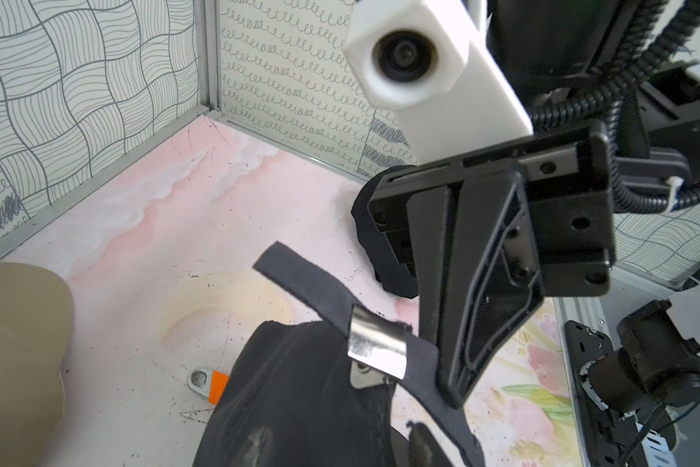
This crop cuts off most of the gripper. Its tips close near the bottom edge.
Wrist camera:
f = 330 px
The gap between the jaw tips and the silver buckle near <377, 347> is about 0.03 m.
